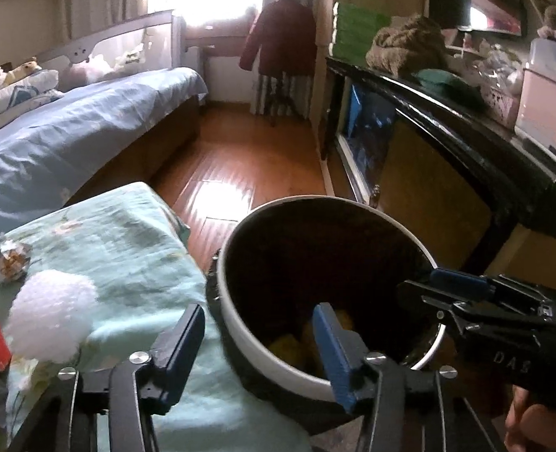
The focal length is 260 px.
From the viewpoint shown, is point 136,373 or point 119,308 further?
point 119,308

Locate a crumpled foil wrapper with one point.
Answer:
(9, 261)

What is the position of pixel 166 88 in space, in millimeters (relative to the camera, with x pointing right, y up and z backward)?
(-529, 693, -1066)

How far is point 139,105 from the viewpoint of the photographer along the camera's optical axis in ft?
2.80

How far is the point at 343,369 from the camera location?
3.03 inches

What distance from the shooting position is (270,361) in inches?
5.32

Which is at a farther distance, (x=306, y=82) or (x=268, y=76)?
(x=306, y=82)

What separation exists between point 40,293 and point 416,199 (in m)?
0.49

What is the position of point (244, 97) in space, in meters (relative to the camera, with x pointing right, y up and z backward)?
(-0.295, 1.235, -2.264)

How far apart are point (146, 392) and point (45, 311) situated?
0.12 m

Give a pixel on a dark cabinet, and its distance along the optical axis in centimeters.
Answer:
(437, 114), 29.8 centimeters

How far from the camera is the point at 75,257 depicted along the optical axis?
210mm

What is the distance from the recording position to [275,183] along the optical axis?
4.279ft

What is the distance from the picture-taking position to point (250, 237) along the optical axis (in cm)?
23.7

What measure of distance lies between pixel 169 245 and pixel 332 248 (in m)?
0.18

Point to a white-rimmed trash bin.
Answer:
(257, 336)

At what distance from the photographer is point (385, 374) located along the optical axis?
0.07m

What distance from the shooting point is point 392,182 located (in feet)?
1.56

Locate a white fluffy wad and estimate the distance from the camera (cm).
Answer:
(53, 313), 11.5 cm

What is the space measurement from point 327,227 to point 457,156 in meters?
0.20

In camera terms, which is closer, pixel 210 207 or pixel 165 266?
pixel 165 266
